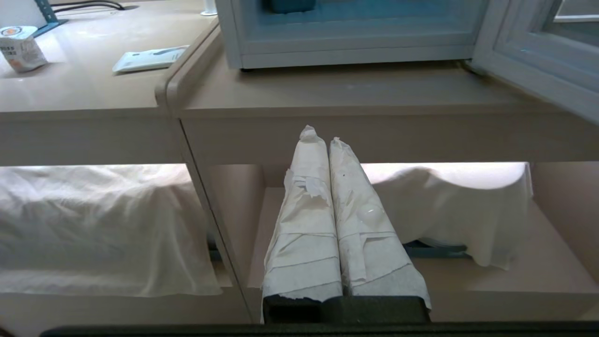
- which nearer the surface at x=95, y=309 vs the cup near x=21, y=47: the cup near x=21, y=47
